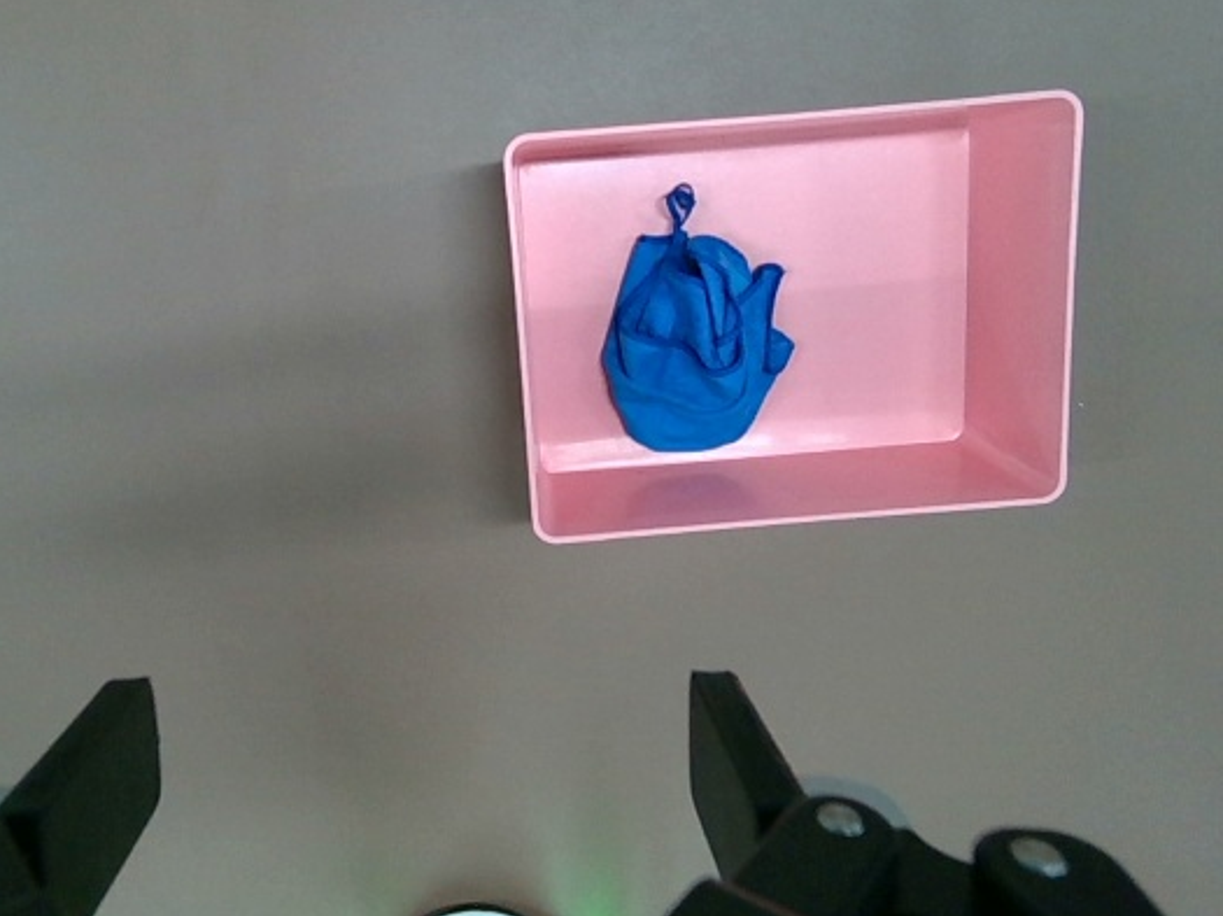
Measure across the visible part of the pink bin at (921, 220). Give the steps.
Physical size ≈ 33.2 cm
Opposite edges: (520, 340), (1073, 295)
Size in pixels = √((1073 - 520)² + (340 - 295)²) = 555 px
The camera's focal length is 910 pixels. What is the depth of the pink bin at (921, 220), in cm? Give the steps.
Distance from the camera = focal length · physical size / size in pixels = 910 · 33.2 / 555 = 54.4 cm
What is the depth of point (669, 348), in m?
0.59
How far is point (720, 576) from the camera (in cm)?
64.9
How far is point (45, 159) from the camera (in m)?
0.59
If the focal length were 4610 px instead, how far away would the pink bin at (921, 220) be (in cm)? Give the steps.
Distance from the camera = focal length · physical size / size in pixels = 4610 · 33.2 / 555 = 275.8 cm
